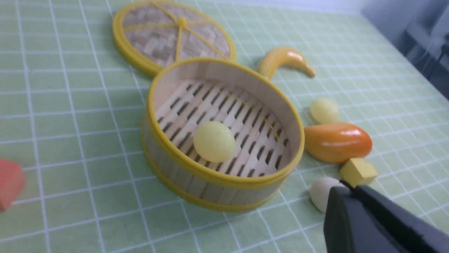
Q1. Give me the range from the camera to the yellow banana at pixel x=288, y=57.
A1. 64.6 centimetres from the camera.

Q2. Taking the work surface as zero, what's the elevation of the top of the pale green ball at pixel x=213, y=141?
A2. It reaches 6.3 centimetres.

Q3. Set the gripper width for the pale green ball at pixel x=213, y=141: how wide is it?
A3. Around 5.4 centimetres, I'd say.

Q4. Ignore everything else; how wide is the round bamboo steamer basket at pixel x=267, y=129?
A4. My estimate is 20.1 centimetres.

